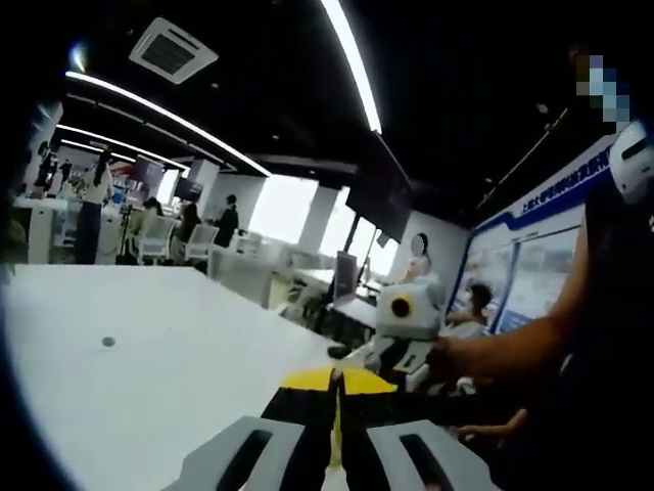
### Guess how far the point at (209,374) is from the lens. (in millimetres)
approx. 379 mm

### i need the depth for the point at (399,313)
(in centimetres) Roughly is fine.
approx. 24 cm

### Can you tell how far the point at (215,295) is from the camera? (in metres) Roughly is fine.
approx. 0.84 m

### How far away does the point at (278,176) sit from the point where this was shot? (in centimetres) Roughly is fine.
approx. 516 cm

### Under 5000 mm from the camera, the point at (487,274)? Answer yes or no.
yes

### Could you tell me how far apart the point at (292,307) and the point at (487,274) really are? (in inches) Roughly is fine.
approx. 105 in

